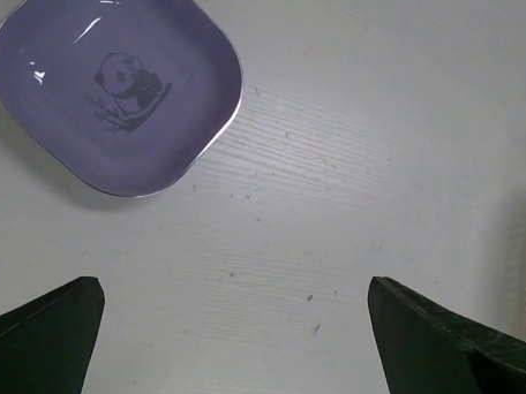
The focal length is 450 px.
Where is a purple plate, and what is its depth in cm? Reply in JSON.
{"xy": [113, 69], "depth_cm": 32.1}
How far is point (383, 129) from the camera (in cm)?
39.5
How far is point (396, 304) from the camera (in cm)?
12.5
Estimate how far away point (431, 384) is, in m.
0.10
